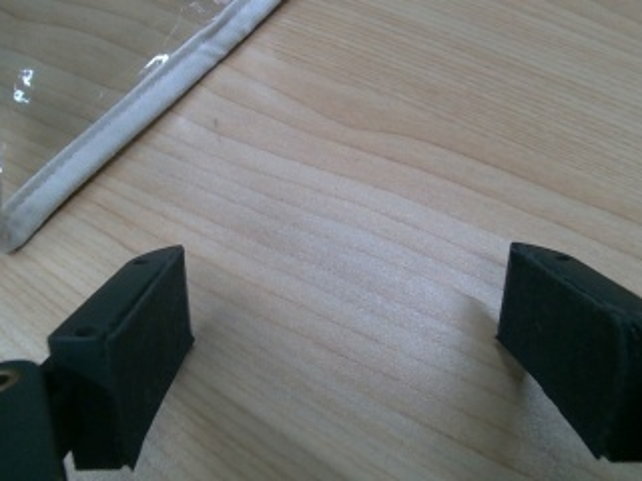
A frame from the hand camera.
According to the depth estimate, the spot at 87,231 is 12.1 cm from the camera.
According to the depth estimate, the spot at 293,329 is 10.8 cm from the camera.
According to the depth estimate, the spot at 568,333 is 7.2 cm from the camera.
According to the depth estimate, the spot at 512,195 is 13.0 cm from the camera.
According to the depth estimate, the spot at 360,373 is 10.3 cm from the camera.
